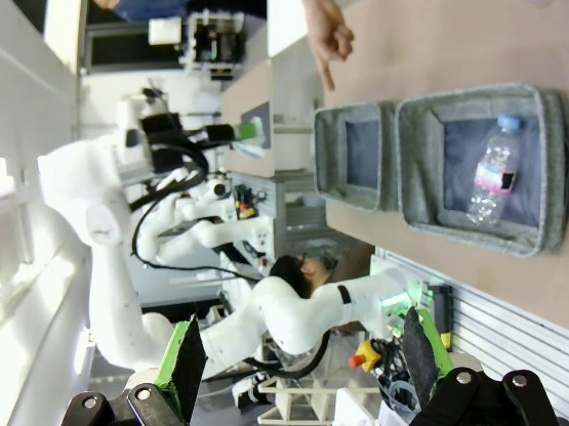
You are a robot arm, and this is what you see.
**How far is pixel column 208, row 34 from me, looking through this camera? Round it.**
Depth: 4.8 m.

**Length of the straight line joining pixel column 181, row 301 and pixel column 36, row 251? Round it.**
Estimated: 3.0 m.

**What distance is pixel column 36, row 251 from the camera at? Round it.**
Its depth is about 3.1 m.

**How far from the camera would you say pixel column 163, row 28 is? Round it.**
About 4.6 m from the camera.

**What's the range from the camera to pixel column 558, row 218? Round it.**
Its depth is about 0.4 m.

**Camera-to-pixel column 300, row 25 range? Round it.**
Somewhere near 1.5 m.

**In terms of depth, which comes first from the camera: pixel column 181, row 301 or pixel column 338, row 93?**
That's pixel column 338, row 93.

